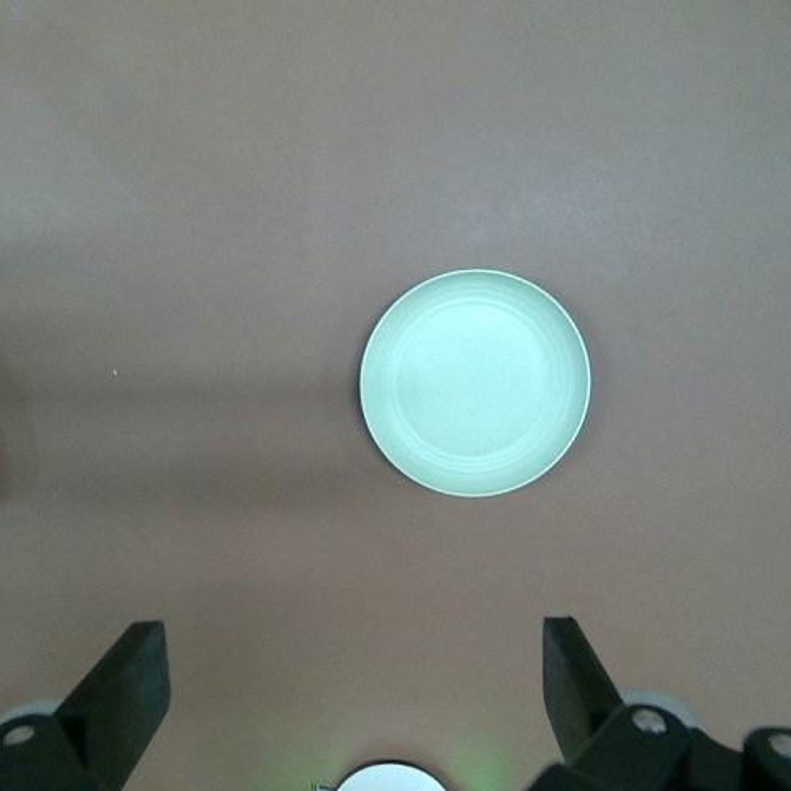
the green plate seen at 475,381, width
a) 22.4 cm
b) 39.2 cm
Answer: a
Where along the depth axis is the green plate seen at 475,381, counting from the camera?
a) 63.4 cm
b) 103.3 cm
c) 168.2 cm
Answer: a
